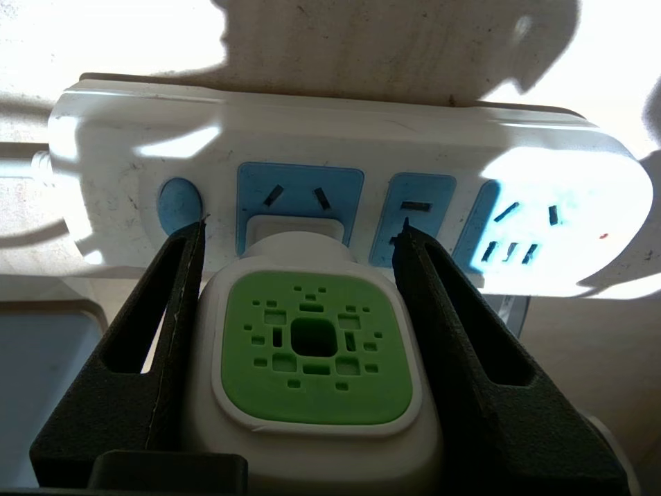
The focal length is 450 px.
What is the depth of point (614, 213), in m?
0.14
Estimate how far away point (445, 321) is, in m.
0.08
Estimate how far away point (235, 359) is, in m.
0.08
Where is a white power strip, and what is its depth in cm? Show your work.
Location: (528, 189)
Edges: (57, 169), (648, 211)
Apparent size = √((648 − 57)² + (211 − 169)²) = 592 px
Physical size ≈ 18.5 cm
Depth = focal length × physical size / apparent size = 450 × 18.5 / 592 = 14.1 cm
